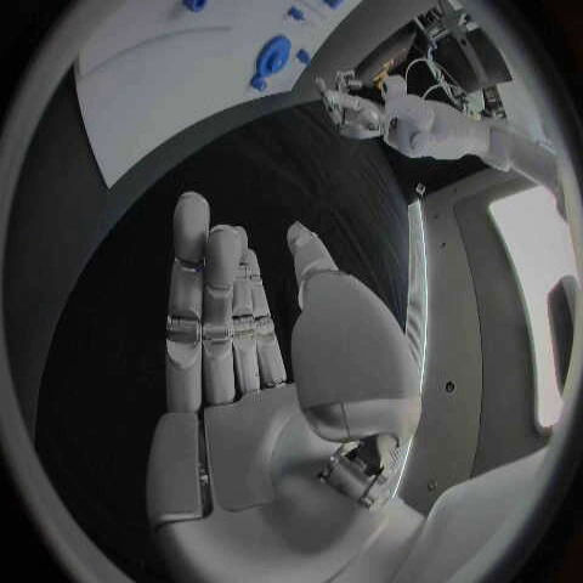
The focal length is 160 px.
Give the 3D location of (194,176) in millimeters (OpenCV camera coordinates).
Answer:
(-353, -350, 511)

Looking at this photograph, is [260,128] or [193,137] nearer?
[193,137]

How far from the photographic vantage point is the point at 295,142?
0.862m

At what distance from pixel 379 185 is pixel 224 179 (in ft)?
5.707

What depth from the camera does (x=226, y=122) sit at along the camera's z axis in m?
0.216

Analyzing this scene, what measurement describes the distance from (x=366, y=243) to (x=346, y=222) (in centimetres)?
23.9

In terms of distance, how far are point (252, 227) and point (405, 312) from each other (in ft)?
5.394

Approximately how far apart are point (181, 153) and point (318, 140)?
1166mm

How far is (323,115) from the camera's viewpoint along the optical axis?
112.4cm

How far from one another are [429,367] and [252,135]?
6.042 feet

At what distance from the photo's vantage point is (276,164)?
0.755 meters

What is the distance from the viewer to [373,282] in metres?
1.125

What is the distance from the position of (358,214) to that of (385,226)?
0.531 metres

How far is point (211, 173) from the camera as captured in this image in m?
0.557

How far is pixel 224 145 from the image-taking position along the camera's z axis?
0.593 metres

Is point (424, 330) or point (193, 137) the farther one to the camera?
point (424, 330)

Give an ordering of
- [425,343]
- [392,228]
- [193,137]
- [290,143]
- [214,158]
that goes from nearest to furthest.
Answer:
[193,137], [214,158], [290,143], [425,343], [392,228]

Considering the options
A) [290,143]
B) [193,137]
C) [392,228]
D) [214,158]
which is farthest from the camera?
[392,228]

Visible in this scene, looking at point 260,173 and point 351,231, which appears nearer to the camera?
point 260,173

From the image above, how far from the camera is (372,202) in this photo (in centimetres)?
133.8

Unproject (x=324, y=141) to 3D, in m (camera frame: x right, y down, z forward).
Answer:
(0.293, -0.926, 1.050)

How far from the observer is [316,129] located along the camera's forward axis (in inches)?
40.07

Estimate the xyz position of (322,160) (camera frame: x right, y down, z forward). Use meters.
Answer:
(0.245, -0.721, 0.986)
